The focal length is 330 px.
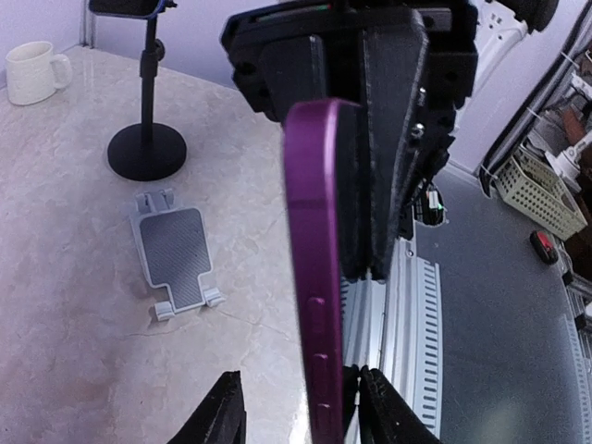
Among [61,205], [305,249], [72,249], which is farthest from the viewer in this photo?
[61,205]

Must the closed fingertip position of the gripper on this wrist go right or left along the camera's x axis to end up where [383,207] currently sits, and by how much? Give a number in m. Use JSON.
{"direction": "right", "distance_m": 0.022}

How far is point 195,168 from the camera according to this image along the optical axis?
426mm

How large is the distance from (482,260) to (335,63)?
1.641ft

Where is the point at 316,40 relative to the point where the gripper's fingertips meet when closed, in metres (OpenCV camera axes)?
(0.005, -0.110, 0.002)

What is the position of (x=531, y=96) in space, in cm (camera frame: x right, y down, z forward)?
(48.2, -25.9, 51.7)

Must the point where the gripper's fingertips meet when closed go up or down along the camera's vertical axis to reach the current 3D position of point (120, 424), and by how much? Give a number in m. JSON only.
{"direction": "down", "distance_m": 0.117}

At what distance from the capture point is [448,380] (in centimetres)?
32.5

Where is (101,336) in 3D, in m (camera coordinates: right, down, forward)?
(-0.180, 0.104, 0.251)

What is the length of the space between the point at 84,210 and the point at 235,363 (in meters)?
0.245

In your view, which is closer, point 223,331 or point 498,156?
point 223,331

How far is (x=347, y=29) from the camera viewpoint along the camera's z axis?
0.301 ft

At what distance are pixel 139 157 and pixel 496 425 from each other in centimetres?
57.0

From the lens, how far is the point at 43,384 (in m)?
0.200

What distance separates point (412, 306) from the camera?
38.2 cm

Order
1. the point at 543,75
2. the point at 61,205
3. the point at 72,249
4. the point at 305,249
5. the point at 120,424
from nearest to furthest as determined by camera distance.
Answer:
the point at 305,249 < the point at 120,424 < the point at 72,249 < the point at 61,205 < the point at 543,75

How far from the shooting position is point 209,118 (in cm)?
50.7

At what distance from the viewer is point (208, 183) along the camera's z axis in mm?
414

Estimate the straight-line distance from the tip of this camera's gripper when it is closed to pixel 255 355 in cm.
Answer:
21.5

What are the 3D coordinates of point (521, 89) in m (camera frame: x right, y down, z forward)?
(0.459, -0.273, 0.521)

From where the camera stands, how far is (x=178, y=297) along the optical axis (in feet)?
0.947

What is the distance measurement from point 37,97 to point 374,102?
23.25 inches

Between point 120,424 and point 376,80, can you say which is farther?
point 120,424

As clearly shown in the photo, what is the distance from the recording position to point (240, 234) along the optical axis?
379 mm

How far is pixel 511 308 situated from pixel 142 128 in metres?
0.608

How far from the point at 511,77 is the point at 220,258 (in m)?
0.630

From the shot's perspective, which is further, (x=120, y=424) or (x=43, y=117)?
(x=43, y=117)
